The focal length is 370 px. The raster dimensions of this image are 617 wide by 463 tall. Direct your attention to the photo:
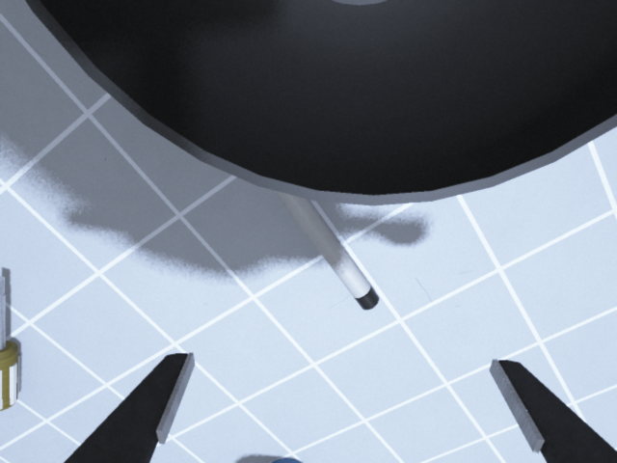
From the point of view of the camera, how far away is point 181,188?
0.169 meters

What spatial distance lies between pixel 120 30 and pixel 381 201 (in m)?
0.084

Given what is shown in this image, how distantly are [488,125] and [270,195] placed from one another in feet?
0.307

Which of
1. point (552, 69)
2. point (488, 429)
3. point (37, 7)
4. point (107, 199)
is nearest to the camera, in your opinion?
point (37, 7)

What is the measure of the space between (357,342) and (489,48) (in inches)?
5.97

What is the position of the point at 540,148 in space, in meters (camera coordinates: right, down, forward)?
(0.061, -0.022, 0.097)

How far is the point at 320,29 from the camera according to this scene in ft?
0.445

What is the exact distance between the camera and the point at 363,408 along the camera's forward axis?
0.227 m

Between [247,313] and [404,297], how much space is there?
0.084m

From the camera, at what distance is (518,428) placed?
9.14 inches

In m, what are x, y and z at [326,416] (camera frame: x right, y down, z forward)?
(0.011, 0.115, 0.230)

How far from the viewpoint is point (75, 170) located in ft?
0.545

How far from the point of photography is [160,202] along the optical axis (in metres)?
0.172

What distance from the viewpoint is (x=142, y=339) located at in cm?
20.6

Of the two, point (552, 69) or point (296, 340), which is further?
point (296, 340)

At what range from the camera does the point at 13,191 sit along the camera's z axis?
0.560 feet

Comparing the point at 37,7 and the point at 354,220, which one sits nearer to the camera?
the point at 37,7

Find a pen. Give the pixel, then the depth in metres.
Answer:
(330, 249), 0.169 metres
